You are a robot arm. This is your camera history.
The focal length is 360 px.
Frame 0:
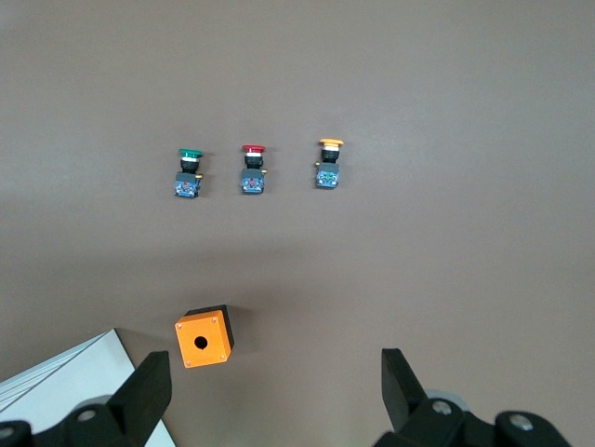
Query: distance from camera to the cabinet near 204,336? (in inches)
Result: 22.9
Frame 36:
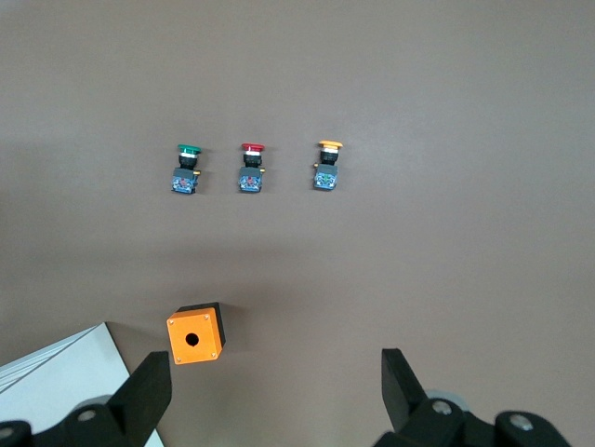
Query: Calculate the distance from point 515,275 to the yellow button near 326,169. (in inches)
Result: 15.0
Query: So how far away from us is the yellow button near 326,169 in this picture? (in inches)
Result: 23.0
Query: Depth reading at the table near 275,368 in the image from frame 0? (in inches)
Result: 25.7
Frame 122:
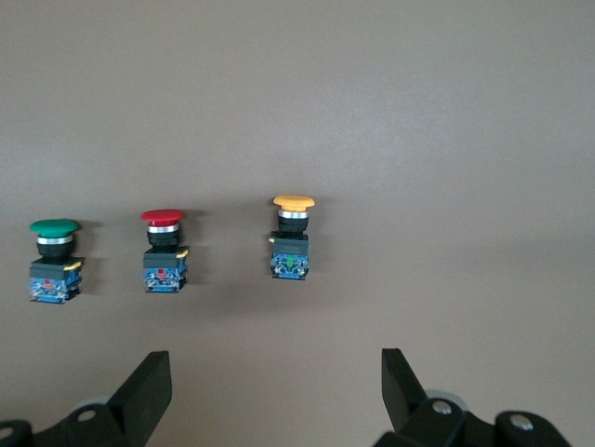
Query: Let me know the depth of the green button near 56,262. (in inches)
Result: 13.7
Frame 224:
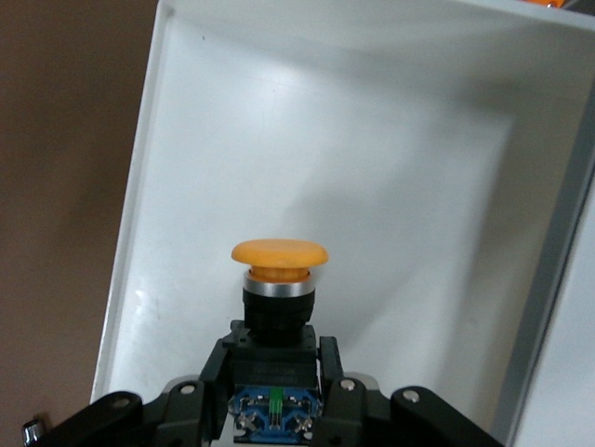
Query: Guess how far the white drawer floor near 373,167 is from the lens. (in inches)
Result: 7.4
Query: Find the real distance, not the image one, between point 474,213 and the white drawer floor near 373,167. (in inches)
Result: 2.4
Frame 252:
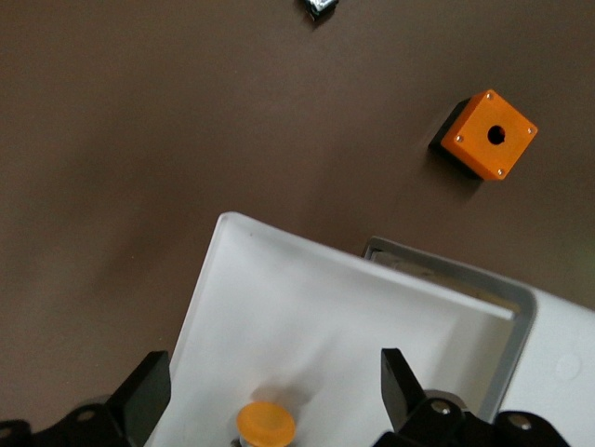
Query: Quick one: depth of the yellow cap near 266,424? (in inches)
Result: 9.5
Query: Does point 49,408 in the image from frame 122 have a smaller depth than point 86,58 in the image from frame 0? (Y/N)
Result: Y
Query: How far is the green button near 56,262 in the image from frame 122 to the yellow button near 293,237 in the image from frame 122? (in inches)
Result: 9.2
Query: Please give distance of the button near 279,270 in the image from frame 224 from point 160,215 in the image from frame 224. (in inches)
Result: 3.5
